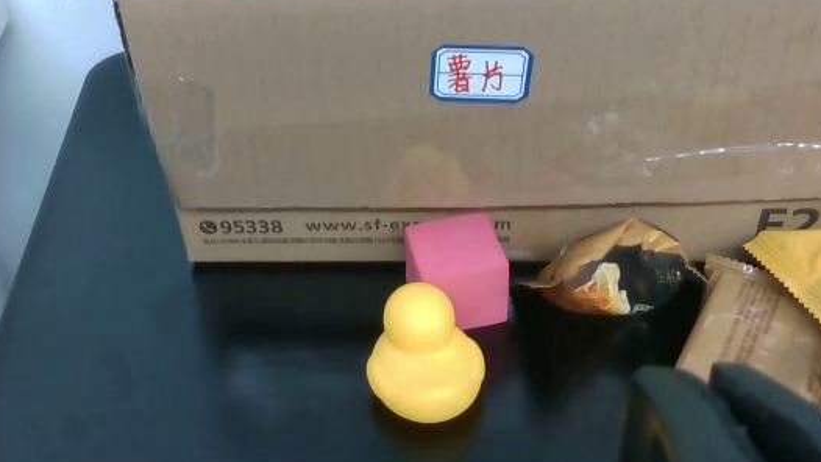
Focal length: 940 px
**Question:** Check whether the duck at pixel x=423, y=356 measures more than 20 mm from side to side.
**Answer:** yes

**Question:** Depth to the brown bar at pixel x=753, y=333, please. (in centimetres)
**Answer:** 36.0

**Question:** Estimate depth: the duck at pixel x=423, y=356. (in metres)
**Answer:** 0.368

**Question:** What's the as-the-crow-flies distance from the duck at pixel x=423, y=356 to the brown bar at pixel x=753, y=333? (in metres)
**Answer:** 0.124

